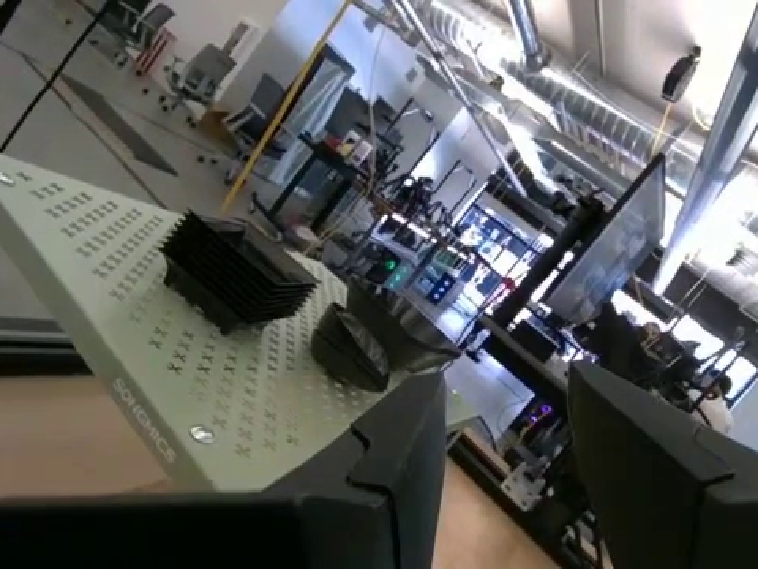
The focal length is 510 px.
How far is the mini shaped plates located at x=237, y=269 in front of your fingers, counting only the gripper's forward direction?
Approximately 14.4 cm.

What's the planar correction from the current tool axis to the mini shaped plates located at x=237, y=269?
11.8 cm left, 2.1 cm down.

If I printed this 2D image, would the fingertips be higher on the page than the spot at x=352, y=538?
Yes.

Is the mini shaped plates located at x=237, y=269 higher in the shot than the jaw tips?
Yes.

